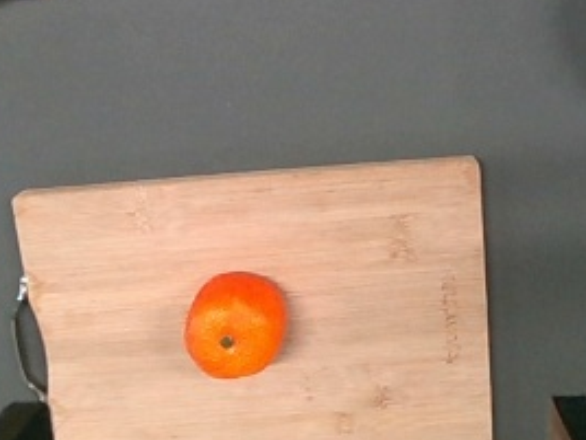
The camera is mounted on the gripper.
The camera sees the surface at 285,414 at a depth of 65.3 centimeters.
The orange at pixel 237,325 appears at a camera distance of 57.5 centimeters.
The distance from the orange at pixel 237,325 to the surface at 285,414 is 11.3 centimeters.
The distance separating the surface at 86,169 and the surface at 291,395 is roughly 22.4 centimeters.
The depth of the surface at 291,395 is 64.8 centimeters.
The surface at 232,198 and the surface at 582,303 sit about 26.8 centimeters from each other.
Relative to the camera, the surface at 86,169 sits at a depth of 61.8 centimeters.
